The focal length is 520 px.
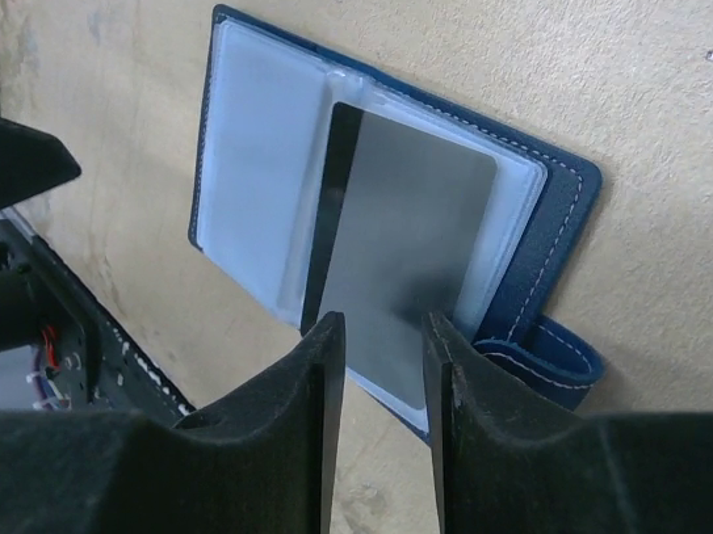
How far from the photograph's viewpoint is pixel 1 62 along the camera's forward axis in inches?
16.26

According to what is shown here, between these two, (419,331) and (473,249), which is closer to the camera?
(473,249)

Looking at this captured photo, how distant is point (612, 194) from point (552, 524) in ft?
0.30

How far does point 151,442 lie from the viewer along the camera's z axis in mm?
37

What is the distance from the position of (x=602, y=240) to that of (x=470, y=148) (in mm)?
39

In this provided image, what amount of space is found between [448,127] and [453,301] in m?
0.05

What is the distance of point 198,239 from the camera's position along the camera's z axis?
0.765 ft

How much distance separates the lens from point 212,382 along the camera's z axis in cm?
27.5

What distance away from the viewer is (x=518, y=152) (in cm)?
12.3

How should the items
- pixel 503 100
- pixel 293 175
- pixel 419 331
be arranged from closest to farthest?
1. pixel 503 100
2. pixel 419 331
3. pixel 293 175

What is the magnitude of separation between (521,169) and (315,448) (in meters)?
0.08

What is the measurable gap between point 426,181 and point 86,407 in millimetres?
367

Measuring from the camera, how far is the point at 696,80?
100 mm

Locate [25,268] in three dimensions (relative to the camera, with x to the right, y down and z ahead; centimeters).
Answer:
(-25.9, 0.1, 41.7)

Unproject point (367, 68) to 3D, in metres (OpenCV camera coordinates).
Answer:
(0.003, -0.060, 0.157)

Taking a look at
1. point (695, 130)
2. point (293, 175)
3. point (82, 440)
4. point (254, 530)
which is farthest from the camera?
point (293, 175)

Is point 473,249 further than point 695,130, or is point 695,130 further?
point 473,249

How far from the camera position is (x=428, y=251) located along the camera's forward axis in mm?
145

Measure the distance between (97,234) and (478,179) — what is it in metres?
0.29

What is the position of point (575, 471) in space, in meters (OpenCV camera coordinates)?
(0.017, 0.015, 0.038)

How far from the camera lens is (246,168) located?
0.20m

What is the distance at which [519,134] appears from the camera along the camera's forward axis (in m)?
0.13

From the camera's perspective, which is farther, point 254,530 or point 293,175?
point 293,175
